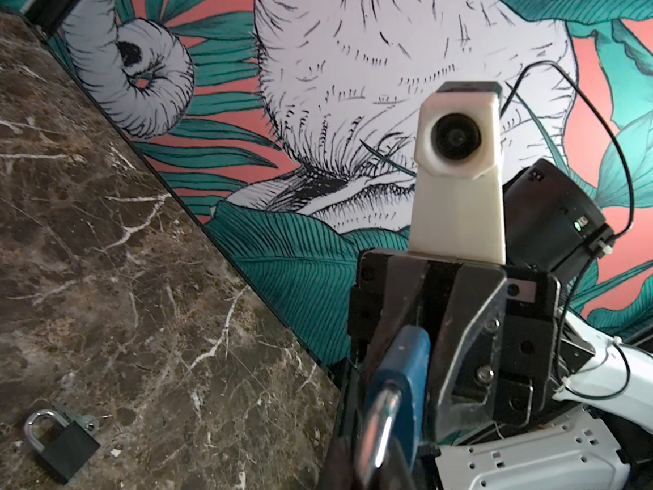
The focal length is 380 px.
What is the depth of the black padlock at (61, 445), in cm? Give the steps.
Real size ≈ 5.3 cm
Edges: (29, 415), (83, 466)
Size in the image = √((83 - 29)² + (466 - 415)²) = 74 px
Depth = focal length × real size / size in the image = 380 × 5.3 / 74 = 27.2 cm
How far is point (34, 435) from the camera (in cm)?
27.4
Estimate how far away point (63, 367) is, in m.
0.320
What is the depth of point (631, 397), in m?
0.332
